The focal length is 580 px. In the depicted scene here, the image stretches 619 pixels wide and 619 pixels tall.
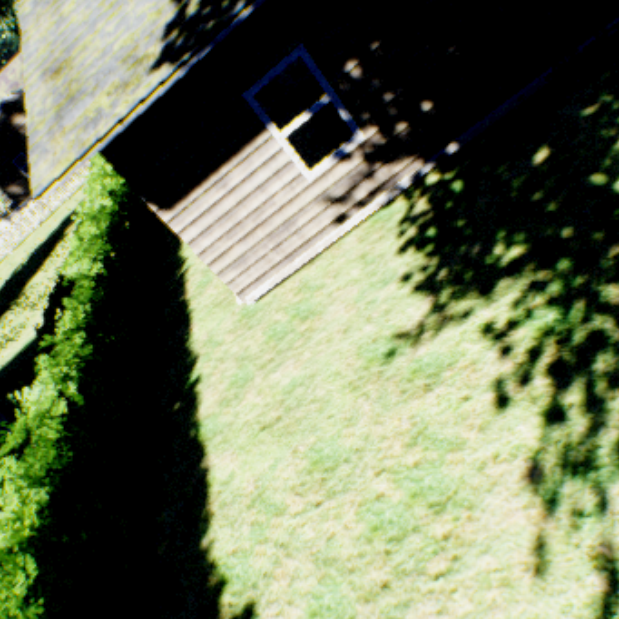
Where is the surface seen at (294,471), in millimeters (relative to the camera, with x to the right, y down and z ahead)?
(-172, 1799, 6327)

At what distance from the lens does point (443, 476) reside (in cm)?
513

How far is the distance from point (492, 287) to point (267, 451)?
318 centimetres

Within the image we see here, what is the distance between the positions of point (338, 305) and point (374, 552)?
381 cm

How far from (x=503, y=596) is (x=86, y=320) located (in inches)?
305

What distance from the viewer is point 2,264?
3495 centimetres

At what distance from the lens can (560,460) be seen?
4.60 metres

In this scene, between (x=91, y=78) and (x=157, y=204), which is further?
(x=157, y=204)

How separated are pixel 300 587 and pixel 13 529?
2.82m

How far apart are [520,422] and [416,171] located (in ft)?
16.4

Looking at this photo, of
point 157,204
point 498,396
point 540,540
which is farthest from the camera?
point 157,204

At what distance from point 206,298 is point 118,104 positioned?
15.9 ft

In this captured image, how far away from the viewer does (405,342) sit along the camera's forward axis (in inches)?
264

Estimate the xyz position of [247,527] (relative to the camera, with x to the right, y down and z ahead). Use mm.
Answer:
(-679, 2375, 6158)

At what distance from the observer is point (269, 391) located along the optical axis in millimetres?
7710

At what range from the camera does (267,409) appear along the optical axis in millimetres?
7446

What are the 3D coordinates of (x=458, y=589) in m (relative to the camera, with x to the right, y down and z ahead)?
(1.11, 2.12, 4.35)

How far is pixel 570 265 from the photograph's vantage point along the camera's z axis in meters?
6.00

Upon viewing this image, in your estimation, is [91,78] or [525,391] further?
[91,78]

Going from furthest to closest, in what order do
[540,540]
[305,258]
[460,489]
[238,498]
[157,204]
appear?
[305,258] → [157,204] → [238,498] → [460,489] → [540,540]

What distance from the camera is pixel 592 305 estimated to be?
216 inches

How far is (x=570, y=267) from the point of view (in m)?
5.97

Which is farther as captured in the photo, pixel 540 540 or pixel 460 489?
pixel 460 489
